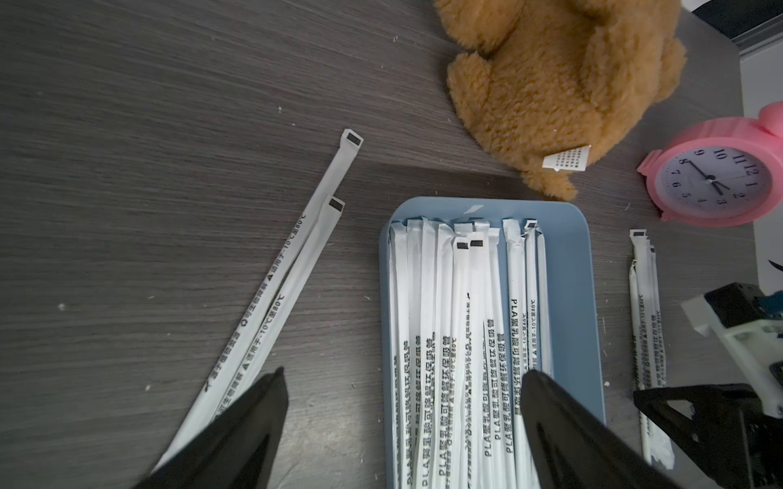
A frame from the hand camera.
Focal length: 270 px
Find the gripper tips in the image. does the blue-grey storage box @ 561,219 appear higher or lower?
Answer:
higher
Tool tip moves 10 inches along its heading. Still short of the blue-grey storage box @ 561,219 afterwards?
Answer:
no
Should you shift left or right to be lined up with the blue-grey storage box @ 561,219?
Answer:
right
